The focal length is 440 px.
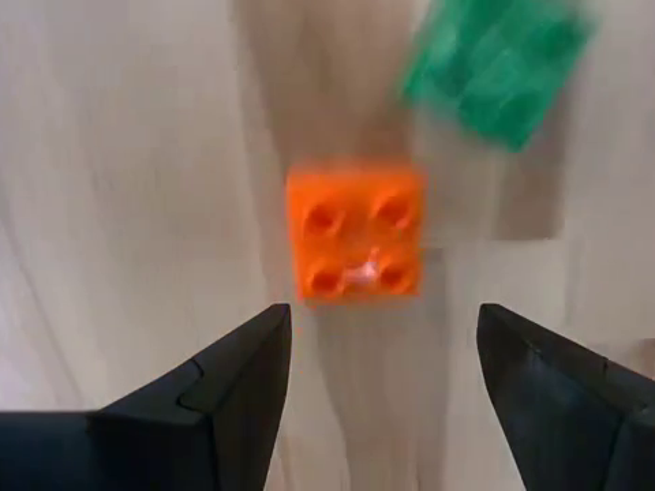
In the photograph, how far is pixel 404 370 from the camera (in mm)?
147

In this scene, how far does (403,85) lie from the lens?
0.114 m

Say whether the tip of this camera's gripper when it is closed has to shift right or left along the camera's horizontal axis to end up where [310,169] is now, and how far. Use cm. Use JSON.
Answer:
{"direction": "left", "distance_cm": 2.0}

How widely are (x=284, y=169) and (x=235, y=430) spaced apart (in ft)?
0.239

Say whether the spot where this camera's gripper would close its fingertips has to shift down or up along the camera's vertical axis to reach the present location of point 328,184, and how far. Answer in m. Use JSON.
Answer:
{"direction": "up", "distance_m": 0.034}

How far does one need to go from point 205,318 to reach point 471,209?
8.7cm

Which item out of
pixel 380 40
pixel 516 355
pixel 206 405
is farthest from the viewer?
pixel 380 40

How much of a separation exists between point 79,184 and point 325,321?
79 mm

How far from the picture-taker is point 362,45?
0.111m

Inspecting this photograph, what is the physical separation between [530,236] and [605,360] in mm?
64

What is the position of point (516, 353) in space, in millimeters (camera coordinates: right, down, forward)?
(37, 21, 84)

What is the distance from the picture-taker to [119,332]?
139 millimetres

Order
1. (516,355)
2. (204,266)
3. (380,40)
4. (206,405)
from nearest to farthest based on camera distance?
(206,405), (516,355), (380,40), (204,266)

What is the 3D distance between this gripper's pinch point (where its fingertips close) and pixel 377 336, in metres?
0.034

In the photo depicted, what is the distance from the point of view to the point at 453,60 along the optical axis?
0.317 feet

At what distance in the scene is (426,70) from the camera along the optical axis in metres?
0.100

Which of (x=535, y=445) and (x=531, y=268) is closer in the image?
(x=535, y=445)

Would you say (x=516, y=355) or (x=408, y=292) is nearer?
(x=516, y=355)

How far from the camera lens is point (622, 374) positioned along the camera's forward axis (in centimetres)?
6.7

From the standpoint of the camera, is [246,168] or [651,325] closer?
[246,168]

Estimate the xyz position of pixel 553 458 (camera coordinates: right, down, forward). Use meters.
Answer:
(0.038, 0.036, 0.073)

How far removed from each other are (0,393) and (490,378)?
0.151m

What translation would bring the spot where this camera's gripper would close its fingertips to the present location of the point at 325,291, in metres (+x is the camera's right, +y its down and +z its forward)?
(-0.016, -0.009, 0.002)

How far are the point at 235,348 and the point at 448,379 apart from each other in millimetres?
95

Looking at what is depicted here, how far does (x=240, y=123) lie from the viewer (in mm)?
117

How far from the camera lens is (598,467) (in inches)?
2.41

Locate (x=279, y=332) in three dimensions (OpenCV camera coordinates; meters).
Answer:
(-0.010, 0.018, 0.090)
